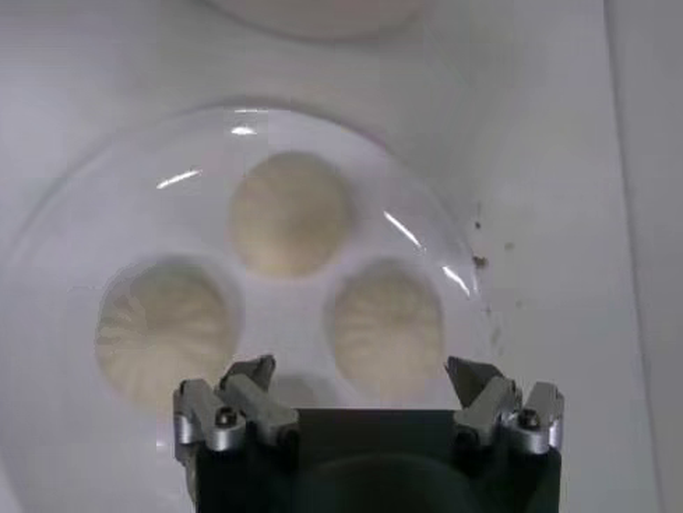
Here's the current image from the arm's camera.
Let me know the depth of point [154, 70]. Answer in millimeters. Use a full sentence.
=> Looking through the camera, point [154, 70] is about 322 mm away.
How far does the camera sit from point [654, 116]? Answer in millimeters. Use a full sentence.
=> The distance from the camera to point [654, 116] is 401 mm.
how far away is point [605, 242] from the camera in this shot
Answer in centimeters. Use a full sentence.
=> Looking through the camera, point [605, 242] is about 37.8 cm away.
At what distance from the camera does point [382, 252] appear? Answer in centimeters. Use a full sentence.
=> The depth of point [382, 252] is 32.7 cm.
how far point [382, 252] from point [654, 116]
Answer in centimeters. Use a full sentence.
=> The distance separating point [382, 252] and point [654, 116] is roughly 28.4 cm.
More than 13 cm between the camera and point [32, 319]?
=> yes
